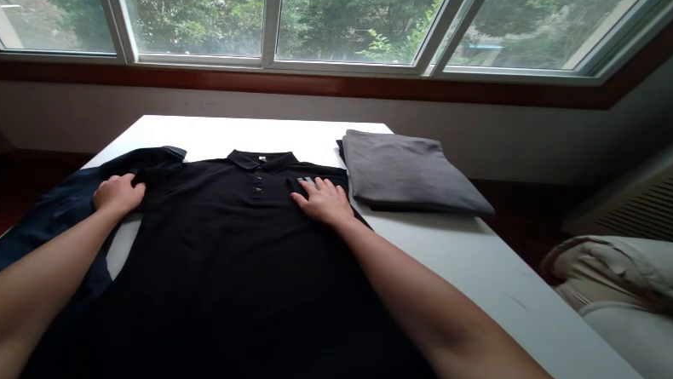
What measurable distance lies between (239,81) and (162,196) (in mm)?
1202

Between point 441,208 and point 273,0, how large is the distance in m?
1.157

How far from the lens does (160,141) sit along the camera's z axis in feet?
2.177

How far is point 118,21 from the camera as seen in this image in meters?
0.804

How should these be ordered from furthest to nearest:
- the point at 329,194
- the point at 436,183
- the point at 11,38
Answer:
the point at 11,38, the point at 436,183, the point at 329,194

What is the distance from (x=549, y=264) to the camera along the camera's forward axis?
1530 millimetres

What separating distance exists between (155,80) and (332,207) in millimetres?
1456

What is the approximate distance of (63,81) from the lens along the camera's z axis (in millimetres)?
985

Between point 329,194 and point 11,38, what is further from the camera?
point 11,38

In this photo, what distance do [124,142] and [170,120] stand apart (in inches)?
8.33

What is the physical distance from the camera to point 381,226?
0.602 m

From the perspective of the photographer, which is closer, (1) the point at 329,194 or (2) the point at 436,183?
(1) the point at 329,194

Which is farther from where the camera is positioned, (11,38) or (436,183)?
(11,38)

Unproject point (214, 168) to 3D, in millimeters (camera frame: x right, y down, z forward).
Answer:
(-296, -66, 610)

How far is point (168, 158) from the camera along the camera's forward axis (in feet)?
1.846

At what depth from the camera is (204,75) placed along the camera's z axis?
1243 millimetres

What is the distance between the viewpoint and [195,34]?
3.985m

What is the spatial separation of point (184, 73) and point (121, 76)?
13.99 inches

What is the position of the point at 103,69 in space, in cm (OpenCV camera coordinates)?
(-118.7, -82.8, 100.8)

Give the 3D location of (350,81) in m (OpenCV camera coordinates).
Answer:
(0.080, -0.768, 1.442)

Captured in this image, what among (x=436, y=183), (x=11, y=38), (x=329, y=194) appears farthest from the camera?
(x=11, y=38)

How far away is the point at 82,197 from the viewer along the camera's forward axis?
1.422ft

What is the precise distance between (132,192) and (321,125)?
26.96 inches
